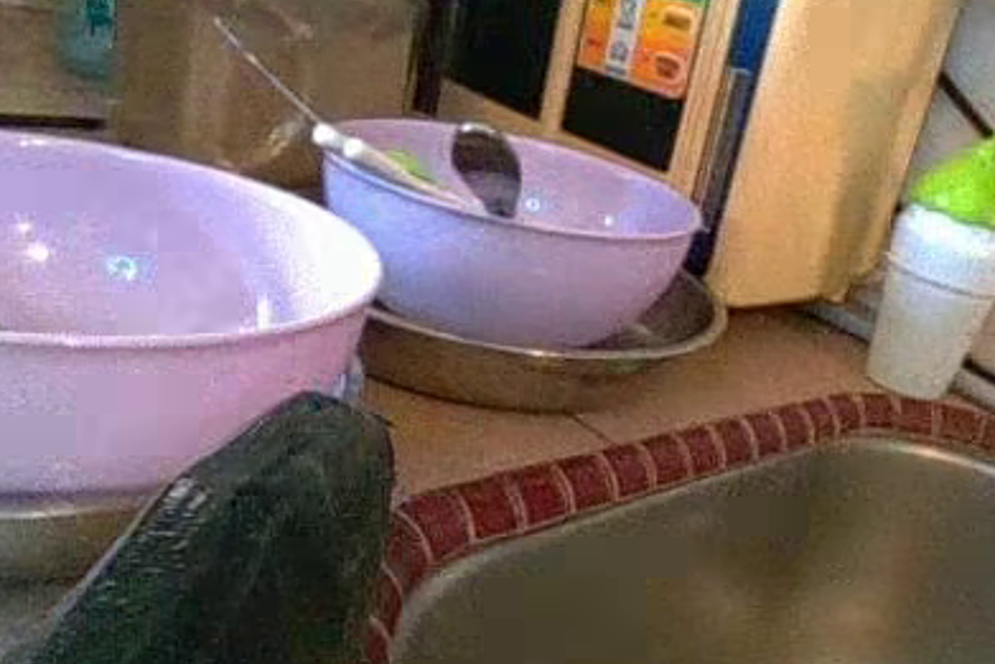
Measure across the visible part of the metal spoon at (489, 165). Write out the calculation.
True span ~ 3.1 cm
Opposite edges: (458, 126), (517, 199)
Apparent span = sqrt((517 - 458)**2 + (199 - 126)**2) = 94 px
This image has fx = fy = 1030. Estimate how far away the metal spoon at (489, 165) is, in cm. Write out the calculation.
Depth = focal length * true span / apparent span = 1030 * 3.1 / 94 = 34.0 cm
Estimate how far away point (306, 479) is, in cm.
7.7
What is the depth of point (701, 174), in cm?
42.8
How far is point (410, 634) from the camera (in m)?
0.25
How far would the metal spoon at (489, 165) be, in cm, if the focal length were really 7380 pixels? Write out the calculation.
Depth = focal length * true span / apparent span = 7380 * 3.1 / 94 = 243.4 cm
